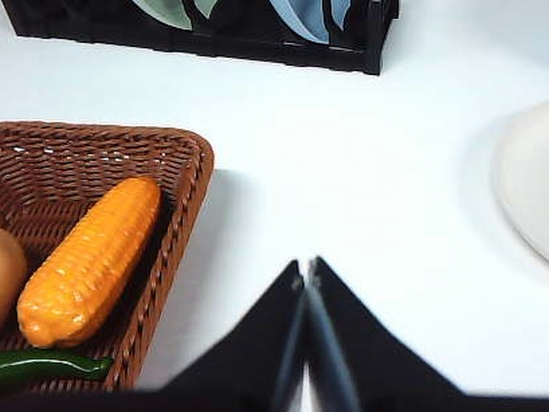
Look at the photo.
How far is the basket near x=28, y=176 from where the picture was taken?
45.8 cm

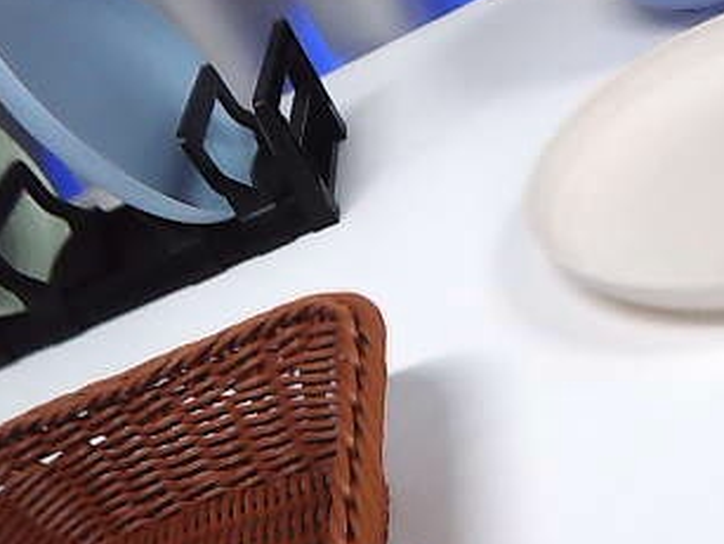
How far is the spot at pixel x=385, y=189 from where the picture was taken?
59.9 cm

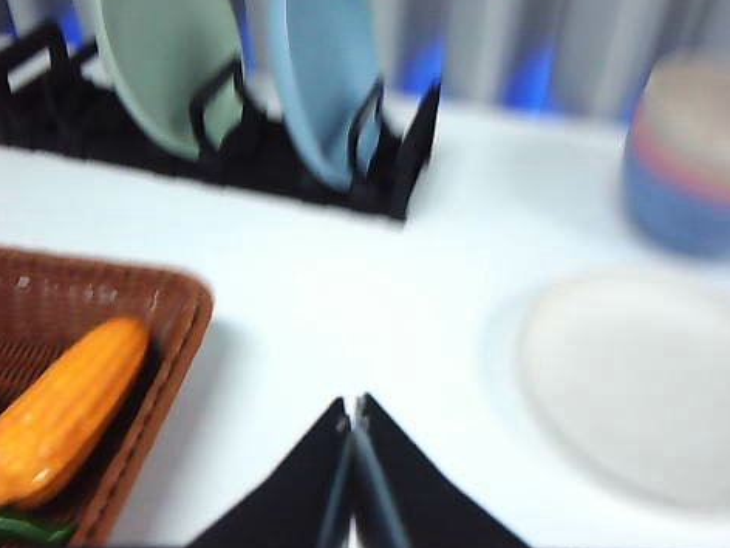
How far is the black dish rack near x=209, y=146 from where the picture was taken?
62.7 cm

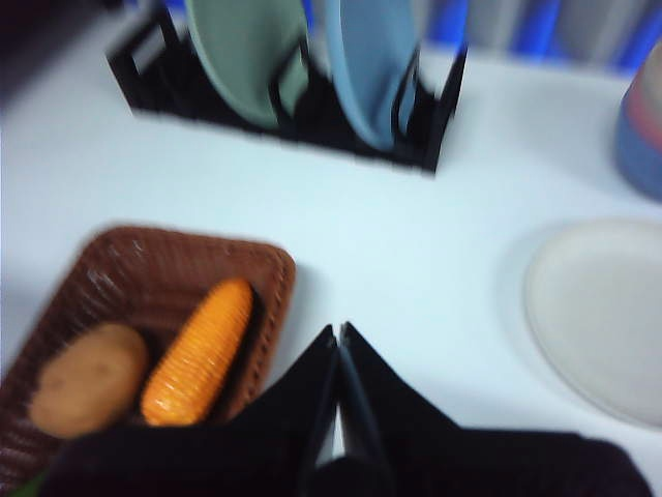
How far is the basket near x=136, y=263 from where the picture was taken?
42.3 cm

